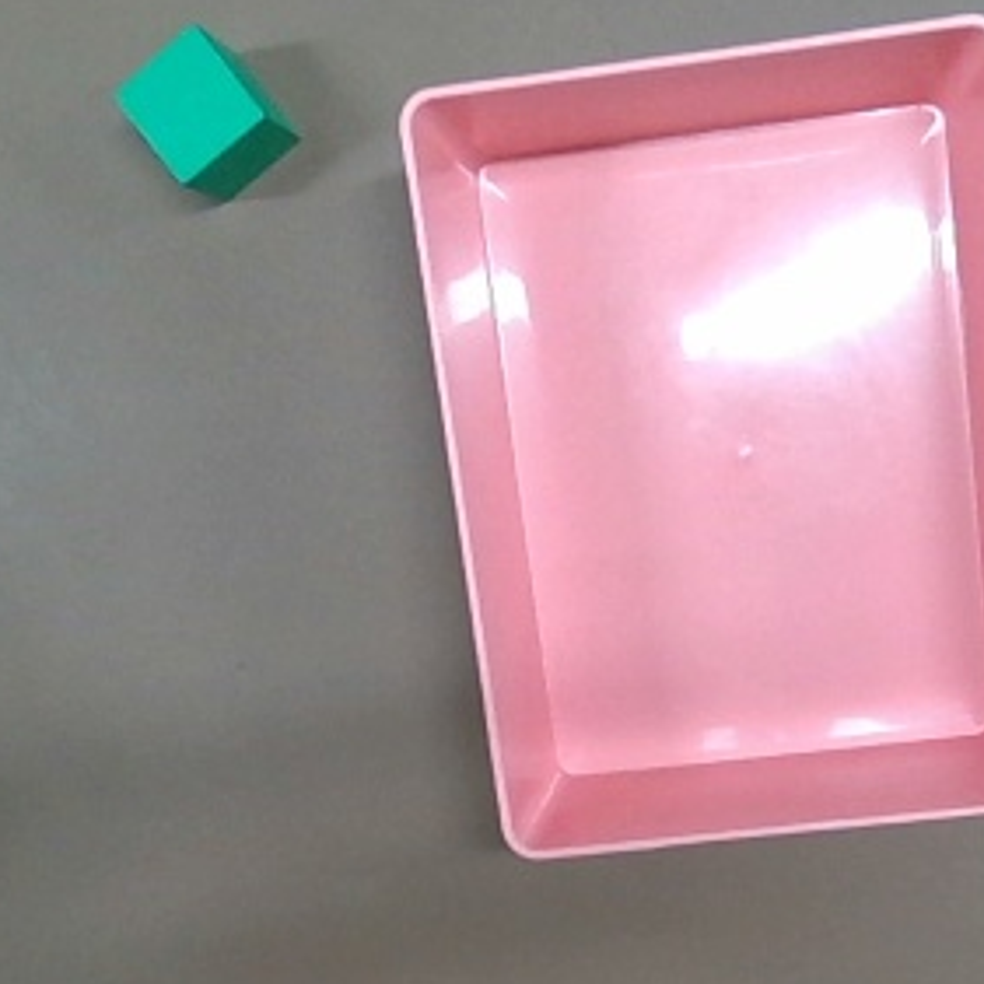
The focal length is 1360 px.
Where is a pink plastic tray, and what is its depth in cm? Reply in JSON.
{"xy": [726, 278], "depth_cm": 63.8}
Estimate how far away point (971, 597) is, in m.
0.66
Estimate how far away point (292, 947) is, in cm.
71.6
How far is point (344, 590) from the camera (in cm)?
67.6
